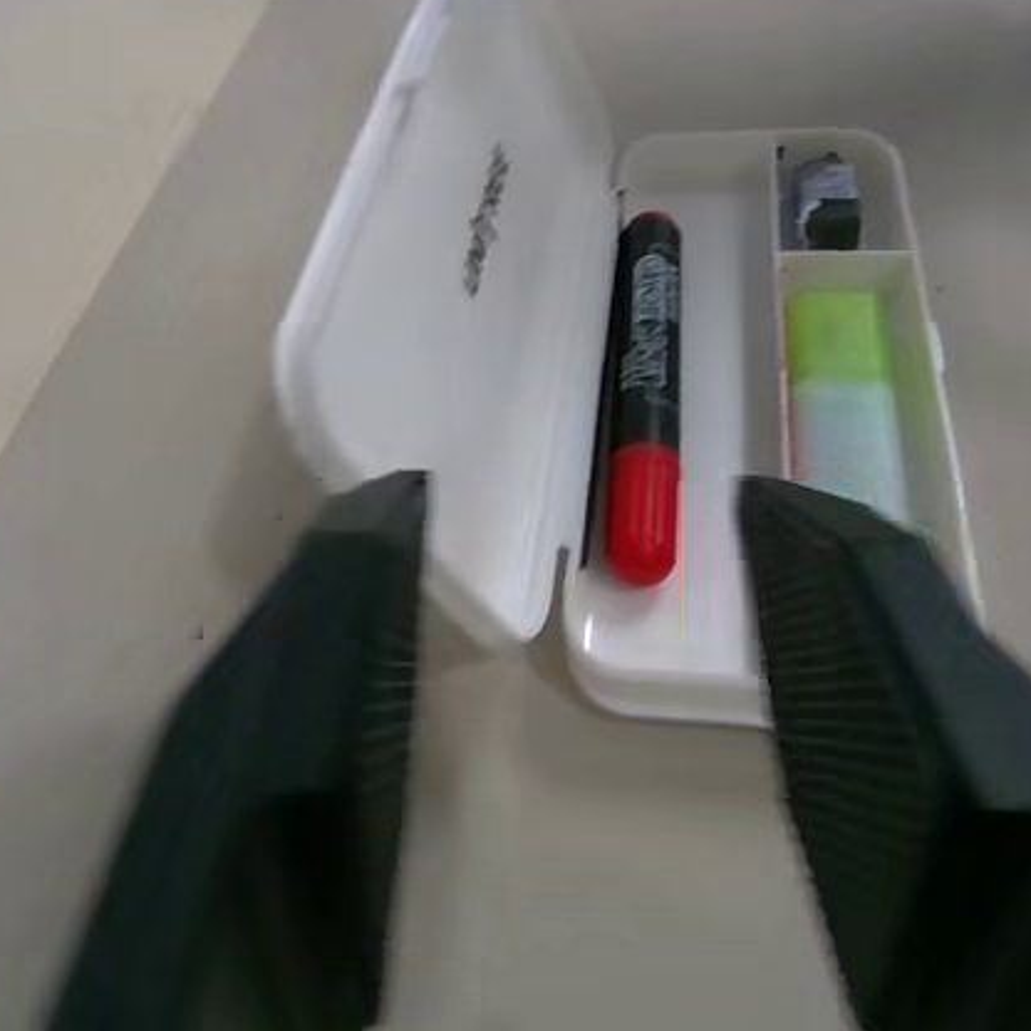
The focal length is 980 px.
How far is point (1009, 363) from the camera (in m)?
0.25
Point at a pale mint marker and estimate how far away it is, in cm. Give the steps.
Location: (843, 390)
Endpoints: (790, 412), (897, 402)
Span in the image = √((897 - 790)² + (412 - 402)²) = 107 px
Actual span ≈ 2.7 cm
Depth = focal length · actual span / span in the image = 980 · 2.7 / 107 = 24.7 cm
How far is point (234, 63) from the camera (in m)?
0.40
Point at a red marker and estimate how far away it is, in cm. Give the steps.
Location: (645, 410)
Endpoints: (614, 398), (678, 399)
Span in the image = √((678 - 614)² + (399 - 398)²) = 64 px
Actual span ≈ 1.6 cm
Depth = focal length · actual span / span in the image = 980 · 1.6 / 64 = 24.5 cm
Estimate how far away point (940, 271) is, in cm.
27.7
